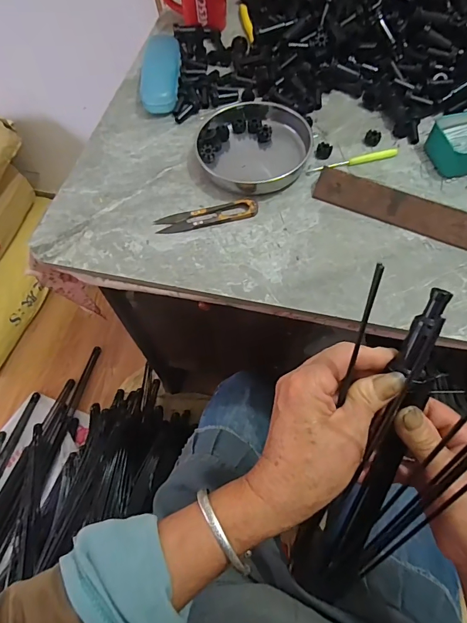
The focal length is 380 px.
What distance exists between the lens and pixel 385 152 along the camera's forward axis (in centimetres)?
48.7

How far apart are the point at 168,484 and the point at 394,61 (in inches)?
25.71

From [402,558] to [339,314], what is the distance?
0.896 feet

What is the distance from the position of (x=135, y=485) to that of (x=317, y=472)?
74.8cm

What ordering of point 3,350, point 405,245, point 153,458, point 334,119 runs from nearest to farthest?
point 405,245
point 334,119
point 153,458
point 3,350

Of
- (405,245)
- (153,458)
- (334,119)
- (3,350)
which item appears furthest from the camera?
(3,350)

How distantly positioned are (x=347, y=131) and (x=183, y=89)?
0.781 ft

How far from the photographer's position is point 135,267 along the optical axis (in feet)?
1.38

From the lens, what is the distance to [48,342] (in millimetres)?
1241

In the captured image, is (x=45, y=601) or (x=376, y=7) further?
(x=376, y=7)

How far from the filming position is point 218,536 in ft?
0.78

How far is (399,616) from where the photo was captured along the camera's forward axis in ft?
1.27

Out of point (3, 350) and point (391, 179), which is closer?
point (391, 179)

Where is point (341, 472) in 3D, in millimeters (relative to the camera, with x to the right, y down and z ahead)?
(66, 99, 236)

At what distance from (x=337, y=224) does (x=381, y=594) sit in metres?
0.40

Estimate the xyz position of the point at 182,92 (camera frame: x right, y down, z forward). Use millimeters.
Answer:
(-72, -311, 547)

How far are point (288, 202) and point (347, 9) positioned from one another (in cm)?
35.0

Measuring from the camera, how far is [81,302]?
56.2cm

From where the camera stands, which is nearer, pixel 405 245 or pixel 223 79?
pixel 405 245

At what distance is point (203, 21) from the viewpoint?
61.5 centimetres

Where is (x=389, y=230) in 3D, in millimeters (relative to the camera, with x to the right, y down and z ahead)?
(176, -92, 435)

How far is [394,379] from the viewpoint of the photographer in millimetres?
261

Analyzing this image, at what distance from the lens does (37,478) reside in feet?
3.28
